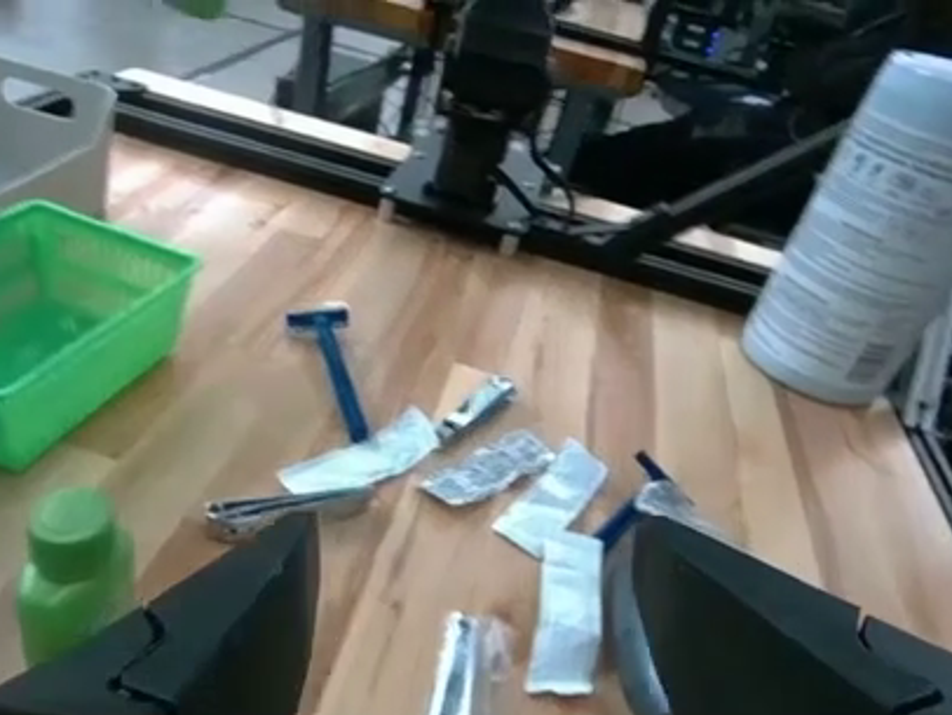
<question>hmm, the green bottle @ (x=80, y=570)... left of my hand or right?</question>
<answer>The green bottle @ (x=80, y=570)? left.</answer>
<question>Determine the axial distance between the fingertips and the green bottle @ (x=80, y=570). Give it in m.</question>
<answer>0.09 m or so.</answer>
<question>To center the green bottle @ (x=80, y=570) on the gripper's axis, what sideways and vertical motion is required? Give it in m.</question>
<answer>Move the gripper 0.10 m left and 0.05 m down.</answer>
